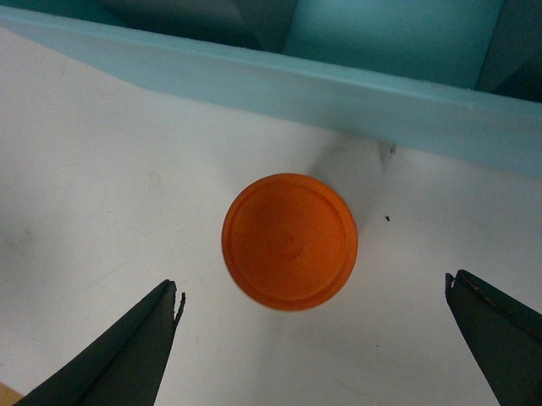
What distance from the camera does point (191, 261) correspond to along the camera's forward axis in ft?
0.663

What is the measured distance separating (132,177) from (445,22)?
196 mm

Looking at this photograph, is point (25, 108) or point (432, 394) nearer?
point (432, 394)

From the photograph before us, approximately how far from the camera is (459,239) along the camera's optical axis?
0.169 m

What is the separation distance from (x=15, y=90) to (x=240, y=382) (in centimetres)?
25.1

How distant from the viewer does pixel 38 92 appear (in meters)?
0.232

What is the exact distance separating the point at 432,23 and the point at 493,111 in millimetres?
123

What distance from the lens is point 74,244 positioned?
22.2 cm

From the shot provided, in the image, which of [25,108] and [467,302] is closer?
[467,302]

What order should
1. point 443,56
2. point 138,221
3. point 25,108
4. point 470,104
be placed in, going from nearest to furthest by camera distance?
point 470,104 → point 443,56 → point 138,221 → point 25,108

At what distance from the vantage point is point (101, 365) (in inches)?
2.62

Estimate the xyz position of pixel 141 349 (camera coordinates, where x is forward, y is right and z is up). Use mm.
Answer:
(78, -30, -33)

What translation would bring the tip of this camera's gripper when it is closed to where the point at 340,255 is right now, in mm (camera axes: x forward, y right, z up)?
(5, 14, 7)

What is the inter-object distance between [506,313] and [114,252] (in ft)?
0.678

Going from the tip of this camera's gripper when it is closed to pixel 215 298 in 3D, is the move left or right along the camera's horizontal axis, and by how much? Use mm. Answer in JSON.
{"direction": "left", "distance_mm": 41}

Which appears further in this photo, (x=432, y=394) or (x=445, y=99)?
(x=432, y=394)

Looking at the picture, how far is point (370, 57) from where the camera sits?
0.179 m

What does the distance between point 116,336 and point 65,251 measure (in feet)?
0.596

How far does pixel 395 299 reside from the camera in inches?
6.94

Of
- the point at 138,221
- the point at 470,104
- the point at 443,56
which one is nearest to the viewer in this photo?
the point at 470,104

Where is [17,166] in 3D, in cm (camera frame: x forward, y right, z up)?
(23.5, -17.9, 2.9)

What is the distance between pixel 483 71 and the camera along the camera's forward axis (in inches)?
6.24

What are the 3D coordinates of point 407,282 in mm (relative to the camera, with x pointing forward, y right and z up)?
(175, 71, -39)

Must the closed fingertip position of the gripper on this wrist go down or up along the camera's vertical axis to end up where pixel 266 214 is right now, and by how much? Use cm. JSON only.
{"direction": "up", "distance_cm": 2.0}

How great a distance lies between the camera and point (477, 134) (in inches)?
4.08

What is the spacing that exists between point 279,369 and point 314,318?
36mm

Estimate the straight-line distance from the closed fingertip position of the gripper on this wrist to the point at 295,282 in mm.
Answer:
9
